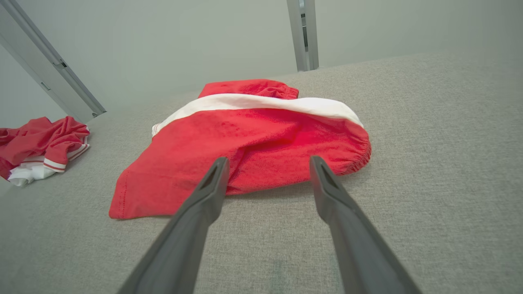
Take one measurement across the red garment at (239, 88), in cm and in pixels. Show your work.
Physical size: about 14.2 cm
Opposite edges: (204, 88), (297, 89)
Size in the image = sqrt((297 - 204)^2 + (89 - 88)^2) = 93 px
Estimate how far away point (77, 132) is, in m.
0.42
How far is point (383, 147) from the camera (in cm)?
21.7
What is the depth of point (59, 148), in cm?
35.2
